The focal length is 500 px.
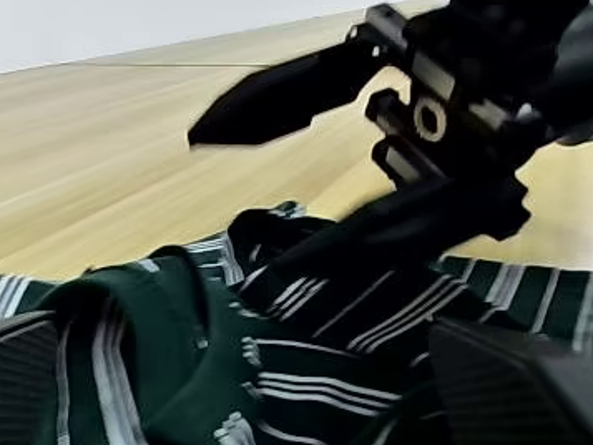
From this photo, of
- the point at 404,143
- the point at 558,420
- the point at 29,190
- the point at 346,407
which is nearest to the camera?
the point at 558,420

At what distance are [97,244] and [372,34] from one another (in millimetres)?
192

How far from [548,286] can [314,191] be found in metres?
0.175

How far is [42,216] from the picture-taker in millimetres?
329

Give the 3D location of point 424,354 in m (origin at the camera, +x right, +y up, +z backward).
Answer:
(0.044, -0.047, -0.181)

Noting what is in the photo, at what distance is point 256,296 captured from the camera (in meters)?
0.206

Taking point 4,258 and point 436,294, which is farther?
point 4,258

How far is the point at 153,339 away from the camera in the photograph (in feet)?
0.483

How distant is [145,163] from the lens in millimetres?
431

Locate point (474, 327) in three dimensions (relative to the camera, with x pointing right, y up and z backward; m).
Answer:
(0.029, -0.018, -0.087)

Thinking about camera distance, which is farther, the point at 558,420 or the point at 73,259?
the point at 73,259

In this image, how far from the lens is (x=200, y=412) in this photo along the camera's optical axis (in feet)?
0.467

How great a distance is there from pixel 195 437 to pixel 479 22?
0.582 feet

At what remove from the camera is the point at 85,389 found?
153mm

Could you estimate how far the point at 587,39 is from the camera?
0.232m

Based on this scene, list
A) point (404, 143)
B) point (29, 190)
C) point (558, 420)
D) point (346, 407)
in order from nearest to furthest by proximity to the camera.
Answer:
point (558, 420)
point (346, 407)
point (404, 143)
point (29, 190)

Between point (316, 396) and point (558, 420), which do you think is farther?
point (316, 396)

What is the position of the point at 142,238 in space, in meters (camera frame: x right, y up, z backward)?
(-0.097, -0.010, -0.305)

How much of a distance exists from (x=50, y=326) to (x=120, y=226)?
244mm

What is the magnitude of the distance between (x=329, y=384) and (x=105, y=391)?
0.248ft

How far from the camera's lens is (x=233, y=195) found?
374 mm

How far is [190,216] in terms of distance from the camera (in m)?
0.337

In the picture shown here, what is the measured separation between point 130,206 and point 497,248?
0.780 ft
